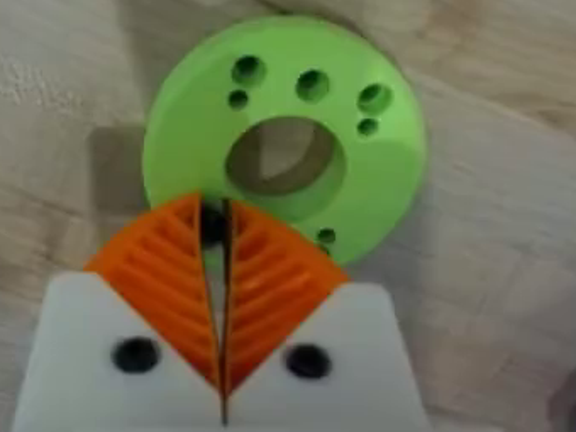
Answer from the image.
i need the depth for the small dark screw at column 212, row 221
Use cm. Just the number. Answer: 20.0
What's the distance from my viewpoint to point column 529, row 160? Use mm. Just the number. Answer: 230
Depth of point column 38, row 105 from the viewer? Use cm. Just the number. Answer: 19.0
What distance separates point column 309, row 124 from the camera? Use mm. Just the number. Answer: 206
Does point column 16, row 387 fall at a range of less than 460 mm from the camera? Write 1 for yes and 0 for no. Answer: 1
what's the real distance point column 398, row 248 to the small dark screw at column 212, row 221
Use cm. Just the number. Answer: 7.8
